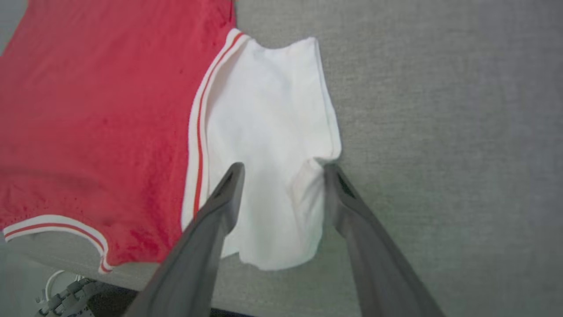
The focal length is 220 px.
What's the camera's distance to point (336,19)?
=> It's roughly 0.140 m from the lens.
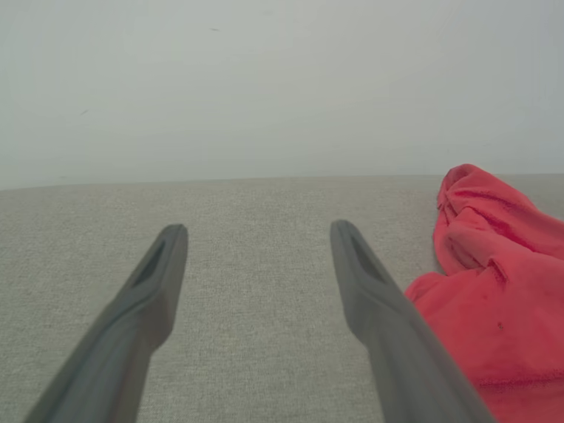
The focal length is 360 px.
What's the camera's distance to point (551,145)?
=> It's roughly 0.668 m from the lens.
